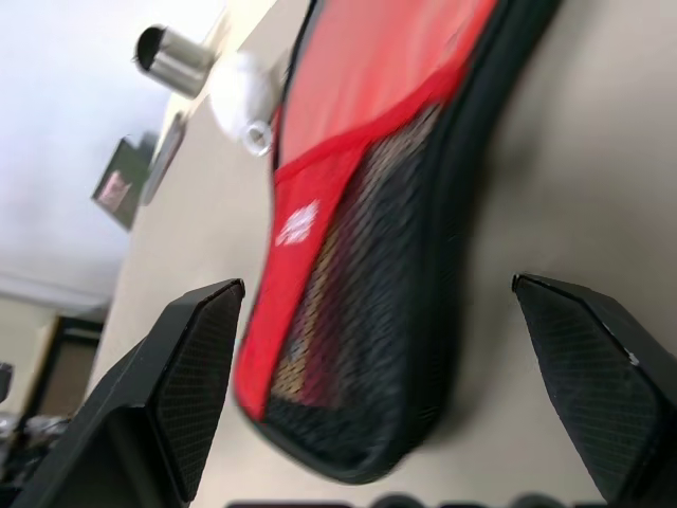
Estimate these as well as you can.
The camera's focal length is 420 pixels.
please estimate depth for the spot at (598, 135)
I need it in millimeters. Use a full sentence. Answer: The spot at (598, 135) has a depth from the camera of 106 mm.
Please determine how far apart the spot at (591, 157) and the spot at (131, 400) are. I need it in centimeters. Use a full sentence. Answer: From the spot at (591, 157) to the spot at (131, 400) it is 11.4 cm.
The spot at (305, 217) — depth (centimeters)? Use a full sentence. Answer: The spot at (305, 217) sits 17.5 cm from the camera.
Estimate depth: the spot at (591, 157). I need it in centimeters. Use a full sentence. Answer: The estimated depth of the spot at (591, 157) from the camera is 10.5 cm.
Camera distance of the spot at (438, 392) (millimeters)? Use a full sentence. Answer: The camera sees the spot at (438, 392) at a depth of 114 mm.
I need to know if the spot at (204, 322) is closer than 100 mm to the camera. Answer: Yes.
